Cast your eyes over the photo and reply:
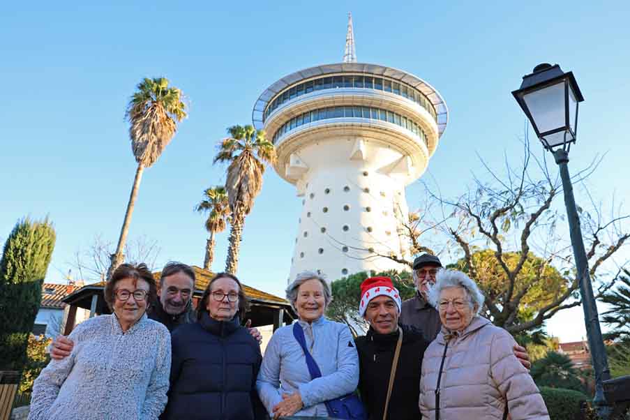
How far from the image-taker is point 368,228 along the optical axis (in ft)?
99.3

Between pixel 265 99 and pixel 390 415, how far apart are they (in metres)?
35.8

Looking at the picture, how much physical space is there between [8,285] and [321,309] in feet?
47.6

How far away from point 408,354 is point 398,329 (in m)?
0.19

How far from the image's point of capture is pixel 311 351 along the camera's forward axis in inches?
119

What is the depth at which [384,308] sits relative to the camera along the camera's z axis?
314 centimetres

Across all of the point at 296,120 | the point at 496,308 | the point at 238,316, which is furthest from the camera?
the point at 296,120

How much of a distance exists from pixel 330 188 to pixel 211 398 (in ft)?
94.8

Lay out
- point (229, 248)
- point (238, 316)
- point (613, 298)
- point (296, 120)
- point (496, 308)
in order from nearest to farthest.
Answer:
point (238, 316)
point (496, 308)
point (613, 298)
point (229, 248)
point (296, 120)

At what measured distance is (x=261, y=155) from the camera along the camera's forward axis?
23078 mm

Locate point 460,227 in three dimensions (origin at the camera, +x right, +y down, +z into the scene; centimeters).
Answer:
(332, 41, 985)

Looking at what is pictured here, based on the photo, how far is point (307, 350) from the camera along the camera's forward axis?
9.87 ft

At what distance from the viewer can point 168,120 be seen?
19953mm

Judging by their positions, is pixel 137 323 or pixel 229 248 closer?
pixel 137 323

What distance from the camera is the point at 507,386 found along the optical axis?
2475 mm

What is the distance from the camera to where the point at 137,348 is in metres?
2.83

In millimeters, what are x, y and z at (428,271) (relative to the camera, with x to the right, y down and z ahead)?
(1129, 617, 4320)

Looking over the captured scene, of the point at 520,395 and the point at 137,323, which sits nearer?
the point at 520,395

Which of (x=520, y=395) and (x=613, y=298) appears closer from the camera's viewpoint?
(x=520, y=395)

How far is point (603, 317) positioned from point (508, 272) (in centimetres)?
868

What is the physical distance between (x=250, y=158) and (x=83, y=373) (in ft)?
66.6

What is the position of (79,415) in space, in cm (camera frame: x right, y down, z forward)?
(-140, 123, 258)

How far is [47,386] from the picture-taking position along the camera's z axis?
270cm
